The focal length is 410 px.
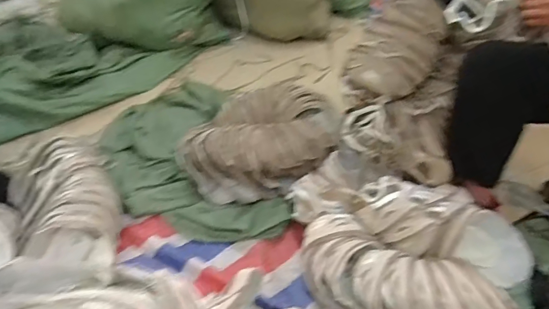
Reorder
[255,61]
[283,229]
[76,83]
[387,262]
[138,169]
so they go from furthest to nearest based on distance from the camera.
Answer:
[255,61]
[76,83]
[138,169]
[283,229]
[387,262]

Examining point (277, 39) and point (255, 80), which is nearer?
point (255, 80)

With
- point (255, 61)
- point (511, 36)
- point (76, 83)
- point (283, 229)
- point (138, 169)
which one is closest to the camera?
point (511, 36)

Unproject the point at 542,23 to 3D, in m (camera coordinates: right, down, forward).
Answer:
(0.553, -0.271, 0.857)

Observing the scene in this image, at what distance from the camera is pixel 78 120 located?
4.484ft

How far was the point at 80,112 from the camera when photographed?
1.364 metres

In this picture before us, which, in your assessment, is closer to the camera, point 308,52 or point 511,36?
point 511,36

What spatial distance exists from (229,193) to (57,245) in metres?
0.423

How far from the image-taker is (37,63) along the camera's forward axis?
161.6 centimetres

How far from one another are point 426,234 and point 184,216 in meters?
0.572

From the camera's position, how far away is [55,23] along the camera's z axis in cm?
180.7

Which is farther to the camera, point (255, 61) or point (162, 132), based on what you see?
point (255, 61)

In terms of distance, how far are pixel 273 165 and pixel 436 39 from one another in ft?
1.568

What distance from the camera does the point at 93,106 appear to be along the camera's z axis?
1394 millimetres

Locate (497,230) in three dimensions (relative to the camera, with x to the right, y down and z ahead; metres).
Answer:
(0.495, 0.168, 0.930)

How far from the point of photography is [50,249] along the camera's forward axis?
0.875m

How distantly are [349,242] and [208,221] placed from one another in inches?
14.29

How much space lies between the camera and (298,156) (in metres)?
1.038

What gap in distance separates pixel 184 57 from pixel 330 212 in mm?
1064

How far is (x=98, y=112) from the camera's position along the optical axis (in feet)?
4.606

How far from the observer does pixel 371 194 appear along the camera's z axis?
2.981 feet

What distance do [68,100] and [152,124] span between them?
0.405 m

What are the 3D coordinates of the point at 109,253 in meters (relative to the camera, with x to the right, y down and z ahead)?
(-0.386, 0.232, 0.949)
